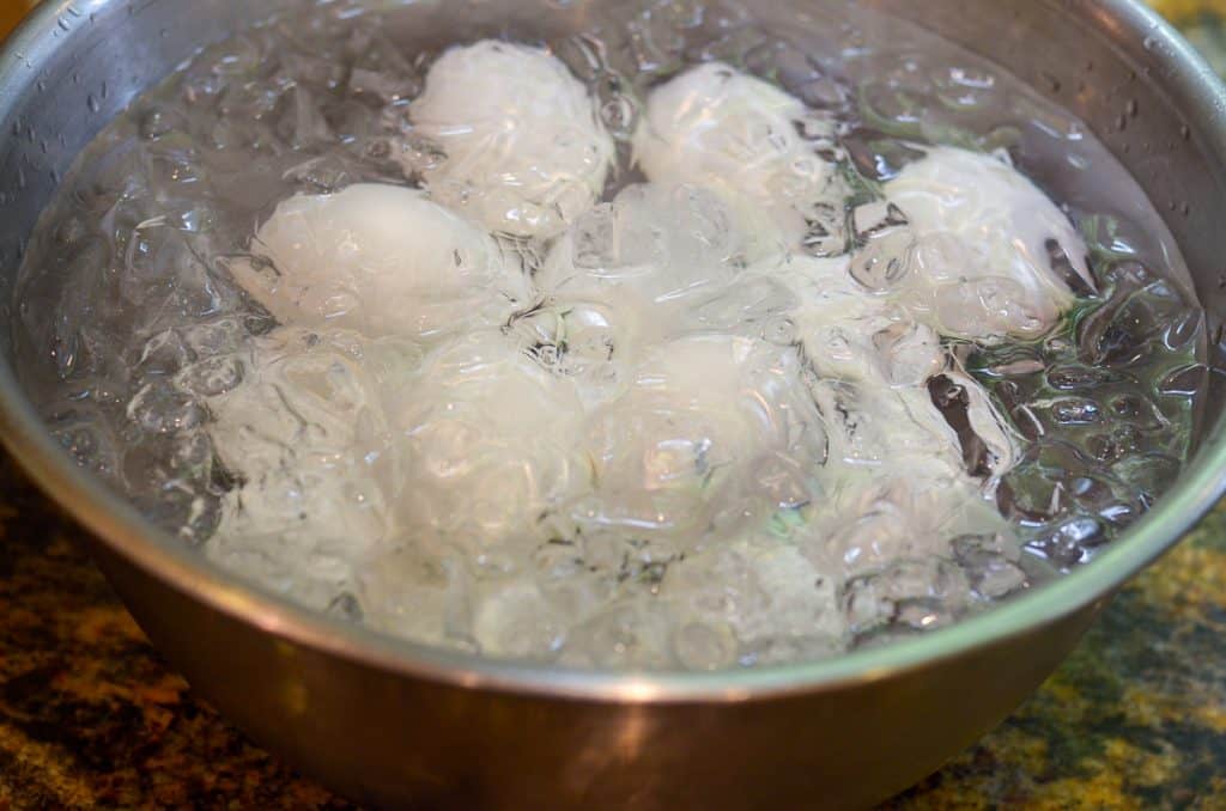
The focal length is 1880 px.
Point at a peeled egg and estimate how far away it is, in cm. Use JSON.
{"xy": [378, 264], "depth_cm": 36.2}
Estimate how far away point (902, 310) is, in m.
0.380
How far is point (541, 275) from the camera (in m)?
0.378
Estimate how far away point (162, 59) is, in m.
0.411
